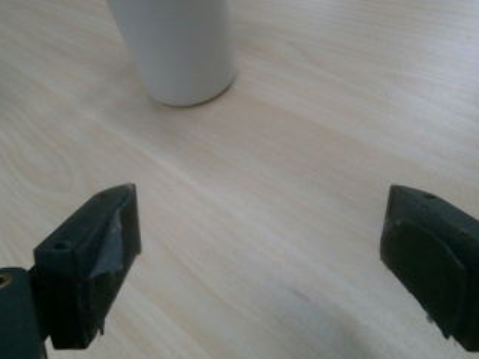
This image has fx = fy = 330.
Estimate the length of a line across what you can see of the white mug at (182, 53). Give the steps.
Actual size ≈ 6.8 cm
Edges: (129, 53), (232, 53)
Apparent size = 232 - 129 = 103 px
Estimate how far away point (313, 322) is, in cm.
13.3
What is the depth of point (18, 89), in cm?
28.8
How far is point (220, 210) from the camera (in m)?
0.174
